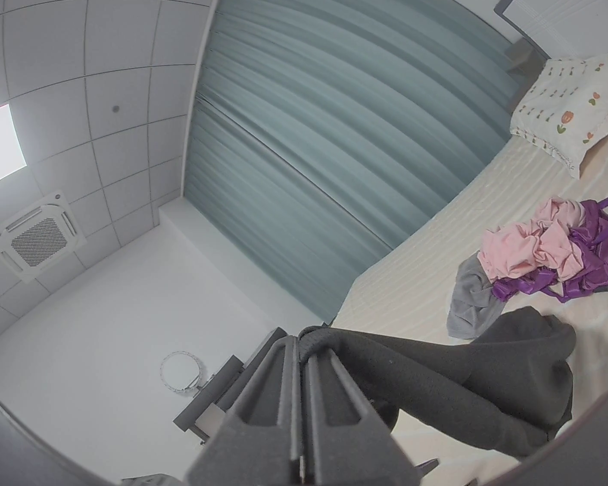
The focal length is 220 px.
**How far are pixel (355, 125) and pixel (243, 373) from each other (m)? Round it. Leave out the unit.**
2.7

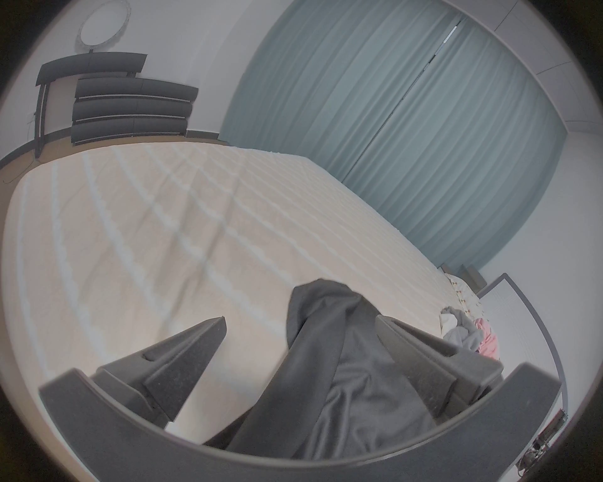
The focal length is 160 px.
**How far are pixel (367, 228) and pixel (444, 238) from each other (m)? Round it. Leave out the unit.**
1.2

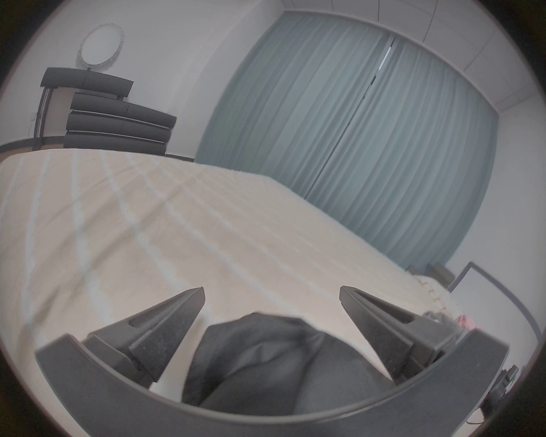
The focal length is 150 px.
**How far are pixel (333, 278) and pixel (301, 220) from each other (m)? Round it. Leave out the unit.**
0.3

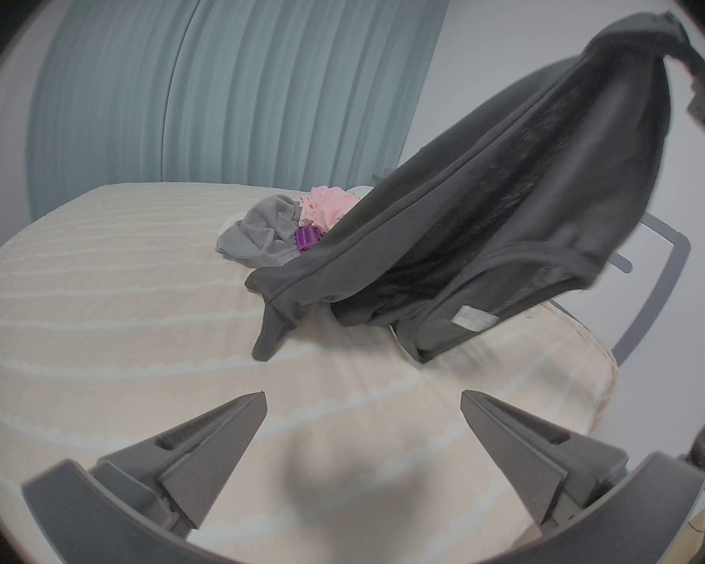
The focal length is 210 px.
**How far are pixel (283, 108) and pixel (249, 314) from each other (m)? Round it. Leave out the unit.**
1.5

